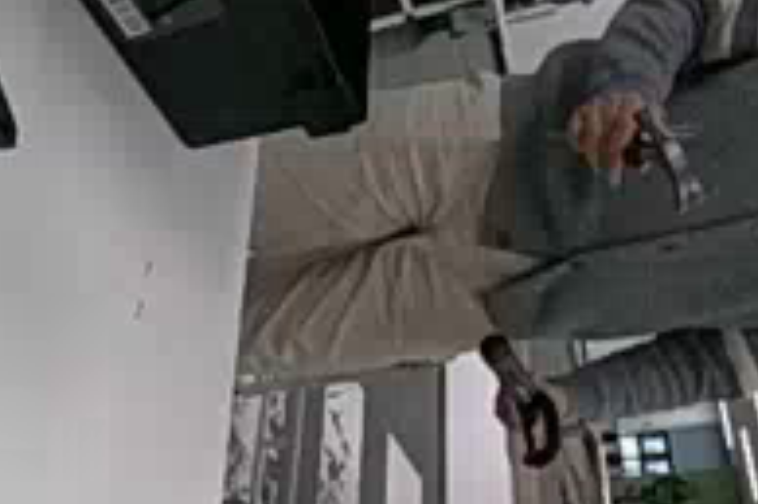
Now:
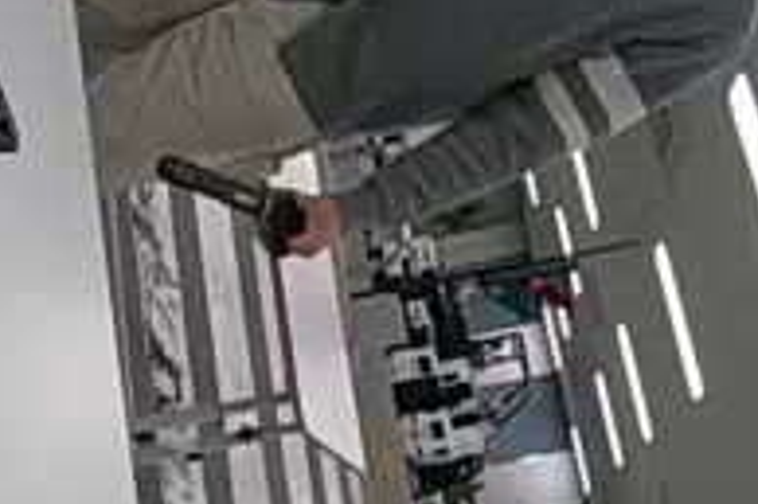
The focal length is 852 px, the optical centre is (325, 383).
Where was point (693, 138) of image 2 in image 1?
out of view
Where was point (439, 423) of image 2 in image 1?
out of view
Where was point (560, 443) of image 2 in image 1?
out of view
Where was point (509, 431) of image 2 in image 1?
out of view
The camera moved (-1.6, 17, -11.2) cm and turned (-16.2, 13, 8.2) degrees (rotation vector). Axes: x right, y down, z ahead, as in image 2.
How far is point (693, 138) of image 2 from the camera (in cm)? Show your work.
Same point in image 1: out of view, so can't triangulate
Depth ≈ 549.6 cm
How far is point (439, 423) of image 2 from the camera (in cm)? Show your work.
Same point in image 1: out of view, so can't triangulate
Depth ≈ 785.0 cm
